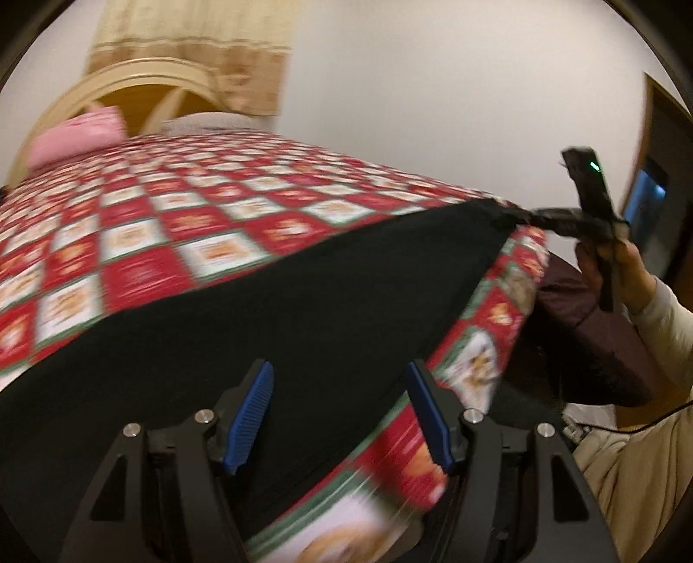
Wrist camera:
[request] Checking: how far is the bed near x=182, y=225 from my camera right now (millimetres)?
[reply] 294 millimetres
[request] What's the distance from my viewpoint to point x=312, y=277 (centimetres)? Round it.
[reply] 22 centimetres
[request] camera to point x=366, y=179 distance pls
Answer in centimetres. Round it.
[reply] 64 centimetres
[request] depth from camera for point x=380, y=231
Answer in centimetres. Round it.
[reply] 31 centimetres
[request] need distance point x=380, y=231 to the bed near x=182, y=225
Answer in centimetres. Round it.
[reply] 25 centimetres
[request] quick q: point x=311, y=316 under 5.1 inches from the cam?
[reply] No
